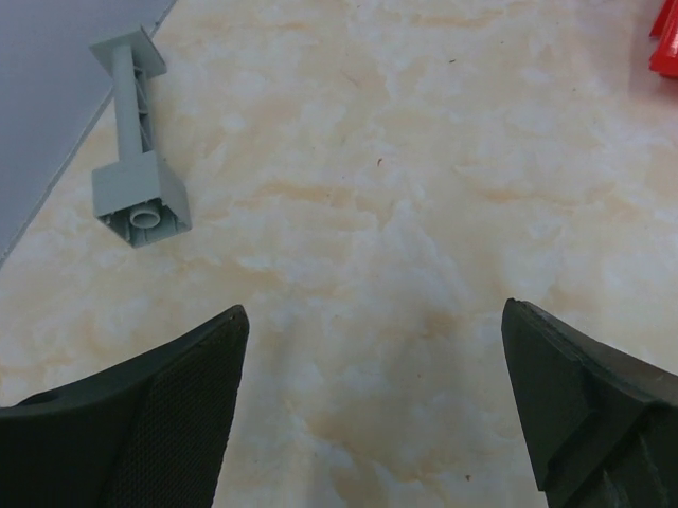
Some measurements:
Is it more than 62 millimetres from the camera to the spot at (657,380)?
yep

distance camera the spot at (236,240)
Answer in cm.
The depth is 23.6 centimetres.

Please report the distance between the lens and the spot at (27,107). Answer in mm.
The depth is 300 millimetres.

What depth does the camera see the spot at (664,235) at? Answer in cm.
Roughly 19.4 centimetres.

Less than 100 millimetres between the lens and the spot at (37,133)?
nope

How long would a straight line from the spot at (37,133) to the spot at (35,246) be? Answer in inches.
Approximately 3.5 inches.

